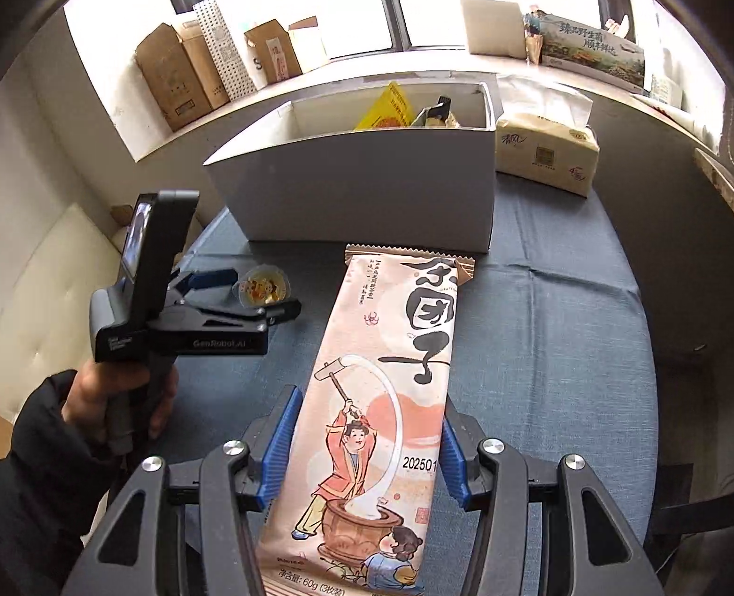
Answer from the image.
Between the tissue pack at x=546, y=152 and the spot at pixel x=201, y=470, the one lying at greater depth is the tissue pack at x=546, y=152.
Of the long pink snack packet at x=389, y=378 and the white box at x=366, y=194, the camera is farther from the white box.
Depth comparison of the yellow packet at x=386, y=110 and the spot at pixel x=194, y=256: the farther is the spot at pixel x=194, y=256.
In the depth comparison of the spot at pixel x=315, y=80 and the spot at pixel x=534, y=309, the closer one is the spot at pixel x=534, y=309.
In camera coordinates, the spot at pixel x=537, y=283 has a depth of 22.0 cm.
The distance between the camera and the spot at pixel x=354, y=377 comes out to 10.4 cm.
The image puts the spot at pixel x=443, y=304 at a depth of 12.3 cm.
